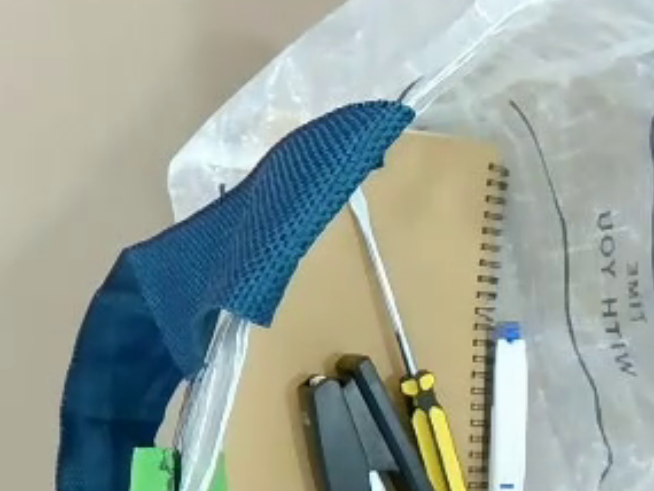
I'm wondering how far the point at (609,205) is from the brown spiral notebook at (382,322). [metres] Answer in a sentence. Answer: They're about 0.115 metres apart.
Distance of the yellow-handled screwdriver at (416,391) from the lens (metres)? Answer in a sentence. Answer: It's 0.370 metres away.
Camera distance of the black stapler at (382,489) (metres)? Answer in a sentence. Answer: The camera is 0.358 metres from the black stapler at (382,489).
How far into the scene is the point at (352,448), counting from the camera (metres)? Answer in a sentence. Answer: It's about 0.351 metres away.
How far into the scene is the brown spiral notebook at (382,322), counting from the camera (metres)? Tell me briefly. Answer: Roughly 0.377 metres.
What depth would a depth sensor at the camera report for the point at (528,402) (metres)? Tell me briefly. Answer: Somewhere near 0.397 metres.
